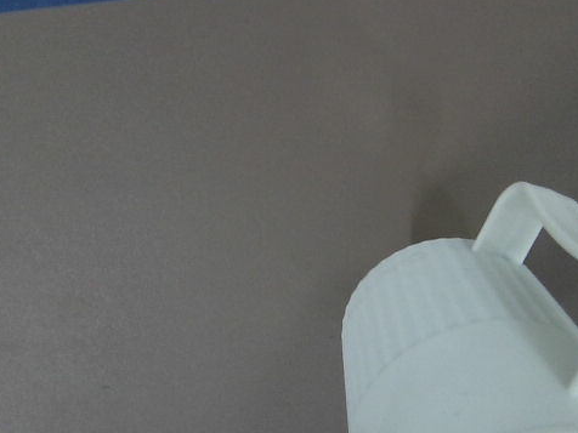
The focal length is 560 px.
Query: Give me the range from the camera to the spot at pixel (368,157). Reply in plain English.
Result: The picture puts the spot at pixel (368,157) at a depth of 22.2 cm.
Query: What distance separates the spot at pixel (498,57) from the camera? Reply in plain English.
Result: Measured from the camera, the spot at pixel (498,57) is 20.2 cm away.
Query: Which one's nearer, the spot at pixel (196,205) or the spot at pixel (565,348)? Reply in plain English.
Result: Measured from the camera, the closer of the spot at pixel (196,205) and the spot at pixel (565,348) is the spot at pixel (565,348).
